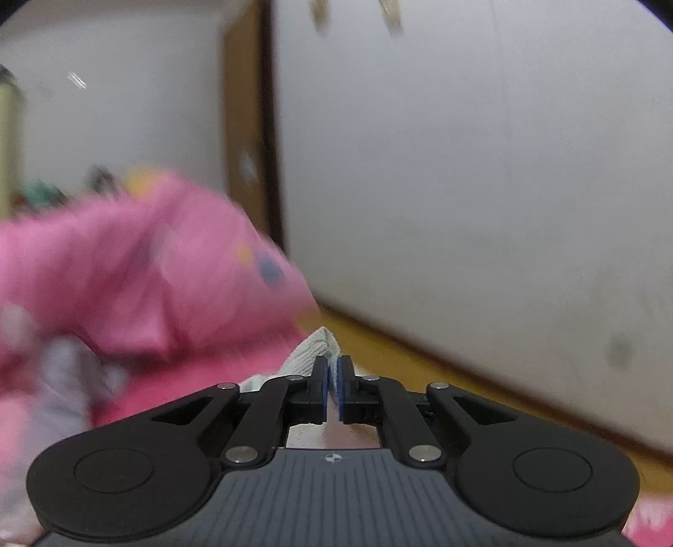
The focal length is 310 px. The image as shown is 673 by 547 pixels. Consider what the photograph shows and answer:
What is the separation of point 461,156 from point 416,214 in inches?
10.77

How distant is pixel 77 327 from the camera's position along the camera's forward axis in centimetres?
27.8

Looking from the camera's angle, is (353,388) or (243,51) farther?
(243,51)

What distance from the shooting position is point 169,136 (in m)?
1.89

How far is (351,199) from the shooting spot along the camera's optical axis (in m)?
1.28

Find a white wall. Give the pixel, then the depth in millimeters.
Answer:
[463,168], 859 millimeters

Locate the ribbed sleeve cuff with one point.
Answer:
(316, 349)

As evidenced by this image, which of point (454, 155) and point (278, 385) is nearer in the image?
point (278, 385)

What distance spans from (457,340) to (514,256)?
0.38 metres

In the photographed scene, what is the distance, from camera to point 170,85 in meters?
1.75

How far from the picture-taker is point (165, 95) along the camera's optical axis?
1755mm

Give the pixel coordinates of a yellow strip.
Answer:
(421,357)

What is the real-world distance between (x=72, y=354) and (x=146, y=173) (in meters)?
0.26

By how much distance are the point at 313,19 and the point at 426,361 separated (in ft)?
5.36

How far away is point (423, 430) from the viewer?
0.217 feet

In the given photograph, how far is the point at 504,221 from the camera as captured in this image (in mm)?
811

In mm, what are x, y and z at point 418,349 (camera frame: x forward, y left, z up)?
(1217, -330, -244)

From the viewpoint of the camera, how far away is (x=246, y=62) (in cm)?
148.4

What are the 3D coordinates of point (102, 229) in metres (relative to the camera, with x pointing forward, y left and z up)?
(0.295, 0.280, 0.071)
